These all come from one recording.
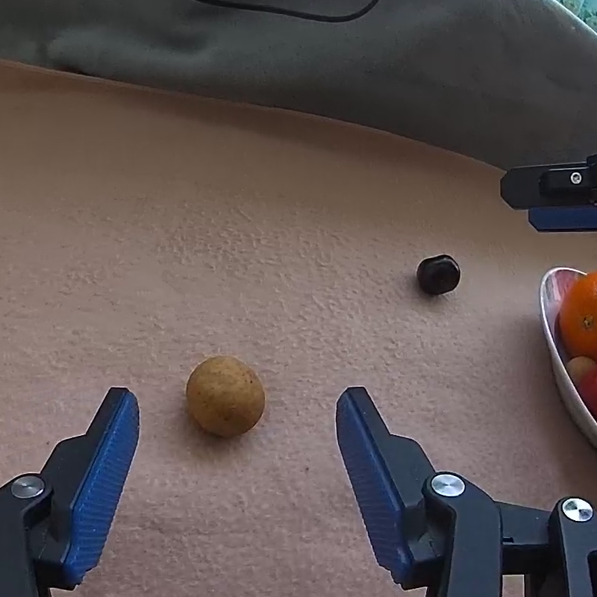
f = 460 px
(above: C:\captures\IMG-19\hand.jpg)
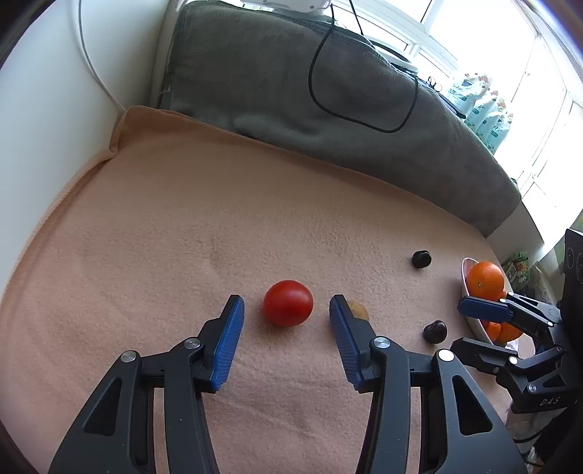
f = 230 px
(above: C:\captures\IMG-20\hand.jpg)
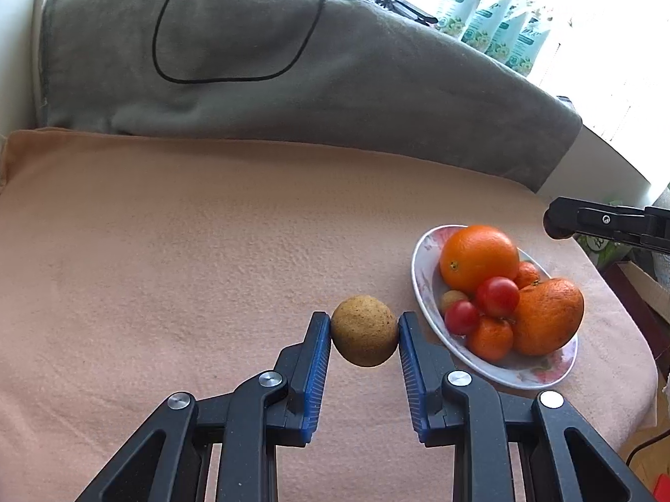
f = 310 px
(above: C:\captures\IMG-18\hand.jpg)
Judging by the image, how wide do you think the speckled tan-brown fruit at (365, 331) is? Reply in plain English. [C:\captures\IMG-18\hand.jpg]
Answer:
In reality, the speckled tan-brown fruit at (365, 331) is 2.9 centimeters wide.
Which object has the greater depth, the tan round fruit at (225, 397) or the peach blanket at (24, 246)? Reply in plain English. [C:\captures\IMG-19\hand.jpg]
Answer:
Of the pair the tan round fruit at (225, 397) and the peach blanket at (24, 246), the one farther out is the peach blanket.
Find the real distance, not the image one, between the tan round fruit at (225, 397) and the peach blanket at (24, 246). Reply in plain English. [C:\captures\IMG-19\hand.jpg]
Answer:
Between the tan round fruit at (225, 397) and the peach blanket at (24, 246), the distance is 11.6 centimeters.
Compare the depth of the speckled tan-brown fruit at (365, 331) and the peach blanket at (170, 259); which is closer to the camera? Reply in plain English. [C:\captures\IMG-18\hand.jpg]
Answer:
Between the speckled tan-brown fruit at (365, 331) and the peach blanket at (170, 259), the one that comes first in depth is the speckled tan-brown fruit.
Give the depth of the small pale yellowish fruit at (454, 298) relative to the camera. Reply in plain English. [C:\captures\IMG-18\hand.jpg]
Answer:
The depth at the small pale yellowish fruit at (454, 298) is 23.0 centimeters.
